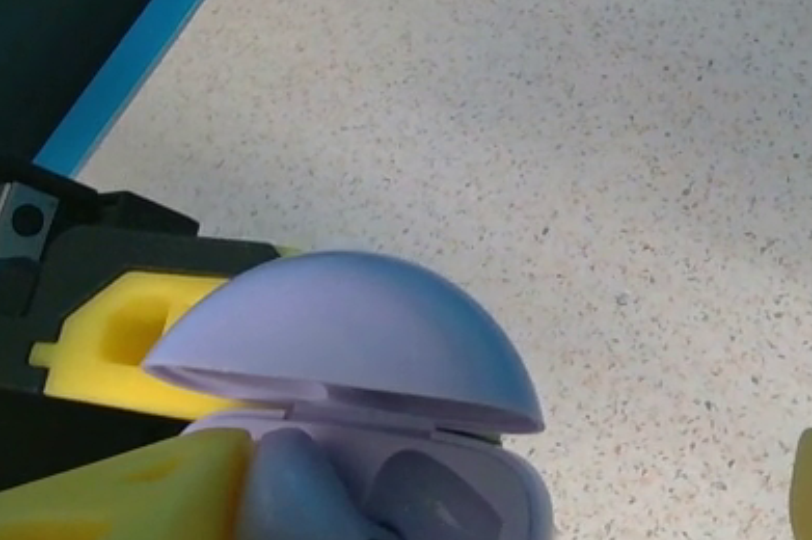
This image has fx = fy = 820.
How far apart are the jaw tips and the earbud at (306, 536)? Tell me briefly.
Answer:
Approximately 2.5 centimeters.
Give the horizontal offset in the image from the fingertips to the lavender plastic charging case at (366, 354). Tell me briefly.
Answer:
Maybe 1.7 centimeters to the left.
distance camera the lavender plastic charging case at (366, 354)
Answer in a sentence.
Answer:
Its depth is about 8.6 centimeters.
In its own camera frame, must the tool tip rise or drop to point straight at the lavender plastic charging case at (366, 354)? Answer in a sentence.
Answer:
Shift up.
